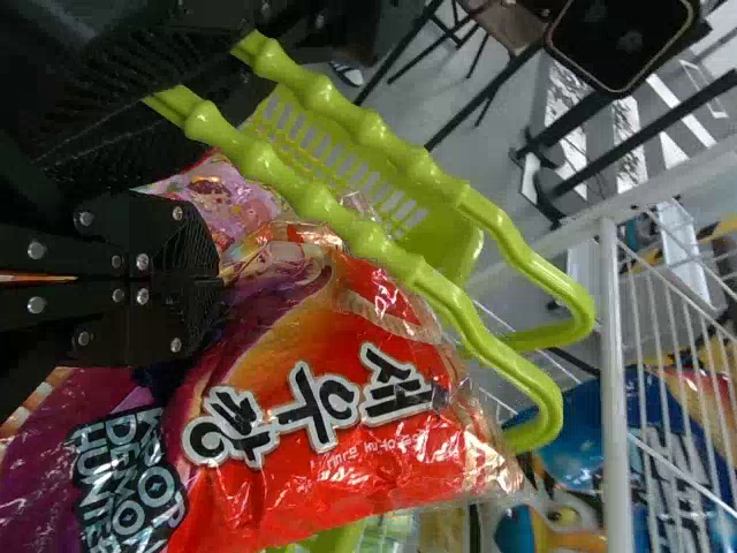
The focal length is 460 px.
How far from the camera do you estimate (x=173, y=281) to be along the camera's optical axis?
137 mm

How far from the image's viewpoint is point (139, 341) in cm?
12.5

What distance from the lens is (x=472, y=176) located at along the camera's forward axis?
2.121m

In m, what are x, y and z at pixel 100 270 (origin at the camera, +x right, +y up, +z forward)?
(-0.069, 0.001, 0.113)

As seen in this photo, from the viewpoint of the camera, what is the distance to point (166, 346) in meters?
0.136

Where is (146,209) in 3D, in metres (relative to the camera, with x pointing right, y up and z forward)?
(-0.064, 0.018, 0.128)

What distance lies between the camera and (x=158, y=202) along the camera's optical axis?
0.133 metres

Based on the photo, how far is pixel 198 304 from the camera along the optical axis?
151 millimetres

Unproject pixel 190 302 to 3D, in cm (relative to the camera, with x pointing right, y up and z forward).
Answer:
(-5.9, -0.9, 14.6)

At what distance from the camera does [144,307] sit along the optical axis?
12.6cm

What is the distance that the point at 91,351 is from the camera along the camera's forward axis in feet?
0.379

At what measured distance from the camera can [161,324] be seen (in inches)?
5.22
